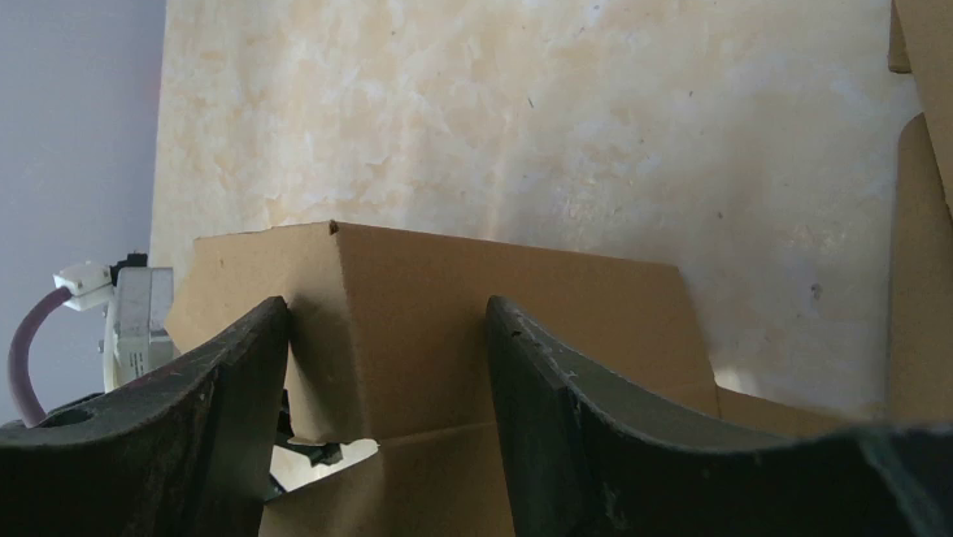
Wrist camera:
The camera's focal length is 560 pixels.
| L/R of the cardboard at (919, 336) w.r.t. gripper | Right. |
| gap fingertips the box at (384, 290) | 0.7 inches. |
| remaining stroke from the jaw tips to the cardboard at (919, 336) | 0.4 inches. |
